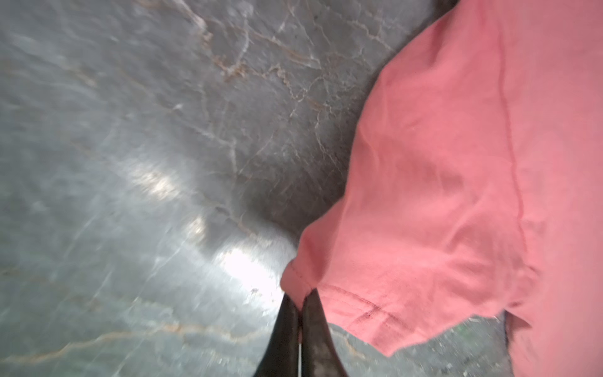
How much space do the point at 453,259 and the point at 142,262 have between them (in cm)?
17.7

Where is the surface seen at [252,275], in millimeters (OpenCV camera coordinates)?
(-27, 50, 118)

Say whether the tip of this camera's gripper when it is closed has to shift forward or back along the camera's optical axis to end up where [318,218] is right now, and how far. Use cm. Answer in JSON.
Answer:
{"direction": "forward", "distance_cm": 2.4}

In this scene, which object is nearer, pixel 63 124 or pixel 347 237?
pixel 63 124

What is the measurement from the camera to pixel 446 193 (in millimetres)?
124

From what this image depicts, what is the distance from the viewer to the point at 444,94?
0.369 ft

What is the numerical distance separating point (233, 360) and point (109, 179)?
119 mm

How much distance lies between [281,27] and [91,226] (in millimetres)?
117

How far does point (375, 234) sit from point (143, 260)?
0.400ft

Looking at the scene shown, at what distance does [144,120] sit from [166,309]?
91 mm

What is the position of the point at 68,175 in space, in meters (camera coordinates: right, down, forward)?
(-0.096, -0.001, 0.087)

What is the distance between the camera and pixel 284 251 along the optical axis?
119 mm

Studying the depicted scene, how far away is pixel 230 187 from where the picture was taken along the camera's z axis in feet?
0.337

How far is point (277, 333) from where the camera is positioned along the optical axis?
0.220ft

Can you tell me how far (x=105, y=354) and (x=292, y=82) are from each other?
0.162 metres

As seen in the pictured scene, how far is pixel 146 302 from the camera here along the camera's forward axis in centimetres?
10.8

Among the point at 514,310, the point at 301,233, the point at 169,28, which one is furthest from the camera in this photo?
the point at 514,310

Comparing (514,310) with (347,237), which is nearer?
(347,237)

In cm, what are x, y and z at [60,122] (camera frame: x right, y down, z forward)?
(-9.4, -2.0, 8.2)

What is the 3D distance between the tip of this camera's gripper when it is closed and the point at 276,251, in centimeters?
3.0

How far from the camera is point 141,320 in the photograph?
110 mm

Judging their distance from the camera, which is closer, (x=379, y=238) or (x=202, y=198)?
(x=202, y=198)

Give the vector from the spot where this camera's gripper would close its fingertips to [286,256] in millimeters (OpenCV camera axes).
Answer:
(-8, -10, 26)

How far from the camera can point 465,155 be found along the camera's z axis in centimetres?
12.4

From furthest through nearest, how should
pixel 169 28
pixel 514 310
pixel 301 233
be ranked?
pixel 514 310 → pixel 301 233 → pixel 169 28

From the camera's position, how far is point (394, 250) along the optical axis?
127 mm

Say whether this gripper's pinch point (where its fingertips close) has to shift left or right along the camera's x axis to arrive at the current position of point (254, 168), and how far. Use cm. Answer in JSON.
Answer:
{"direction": "left", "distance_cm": 2.2}
